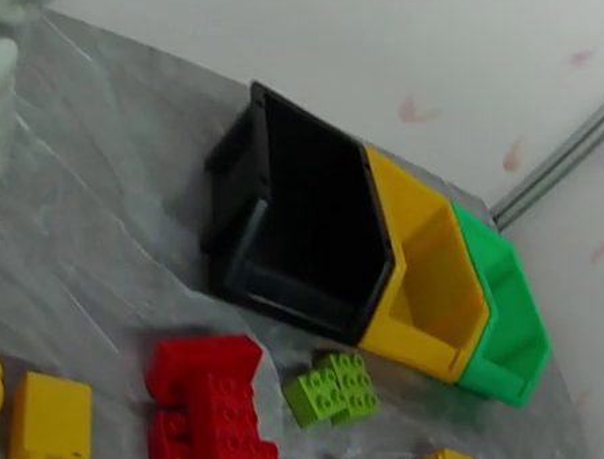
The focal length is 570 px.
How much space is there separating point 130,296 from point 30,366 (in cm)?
8.7

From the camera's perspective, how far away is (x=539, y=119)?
2.573 feet

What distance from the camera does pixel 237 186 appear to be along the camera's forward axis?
0.40m

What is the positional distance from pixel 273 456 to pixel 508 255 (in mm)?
406

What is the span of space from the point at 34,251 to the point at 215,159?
0.19m

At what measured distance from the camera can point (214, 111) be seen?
0.54 metres

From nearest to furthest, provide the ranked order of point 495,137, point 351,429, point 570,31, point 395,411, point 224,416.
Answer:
1. point 224,416
2. point 351,429
3. point 395,411
4. point 570,31
5. point 495,137

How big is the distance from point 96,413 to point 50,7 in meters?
0.39

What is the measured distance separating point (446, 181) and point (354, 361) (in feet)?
1.63

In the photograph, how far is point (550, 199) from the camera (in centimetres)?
86.9

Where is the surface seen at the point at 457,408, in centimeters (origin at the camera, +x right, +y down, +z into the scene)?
(14.9, 16.4, 49.6)

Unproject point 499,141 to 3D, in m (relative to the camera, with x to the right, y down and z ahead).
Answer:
(0.298, -0.131, 0.801)

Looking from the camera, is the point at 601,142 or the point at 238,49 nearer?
the point at 238,49

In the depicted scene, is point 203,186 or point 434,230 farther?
point 434,230

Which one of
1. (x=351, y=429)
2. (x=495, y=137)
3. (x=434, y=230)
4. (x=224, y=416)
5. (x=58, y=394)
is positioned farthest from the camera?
(x=495, y=137)

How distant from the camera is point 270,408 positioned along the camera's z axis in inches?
13.99

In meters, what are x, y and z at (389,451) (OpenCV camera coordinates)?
(0.070, 0.166, 0.402)

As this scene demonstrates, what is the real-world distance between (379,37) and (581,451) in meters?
0.58

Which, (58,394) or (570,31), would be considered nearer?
(58,394)

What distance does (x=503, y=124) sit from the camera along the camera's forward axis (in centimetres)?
77.5

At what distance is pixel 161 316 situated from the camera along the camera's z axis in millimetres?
344

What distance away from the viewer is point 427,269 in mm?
539

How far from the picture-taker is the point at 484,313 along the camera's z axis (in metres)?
0.47
